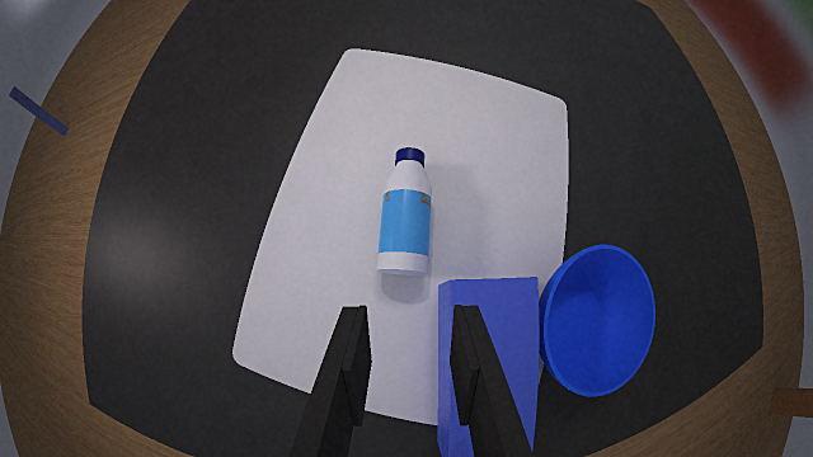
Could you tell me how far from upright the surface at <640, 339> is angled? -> about 10 degrees
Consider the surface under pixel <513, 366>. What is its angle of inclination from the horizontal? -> about 0 degrees
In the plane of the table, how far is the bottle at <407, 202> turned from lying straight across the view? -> about 86 degrees
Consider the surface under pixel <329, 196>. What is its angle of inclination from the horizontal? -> about 0 degrees
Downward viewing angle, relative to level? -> about 75 degrees
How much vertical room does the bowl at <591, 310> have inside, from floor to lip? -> about 6 cm
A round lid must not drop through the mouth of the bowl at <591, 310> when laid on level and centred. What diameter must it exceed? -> about 14 cm
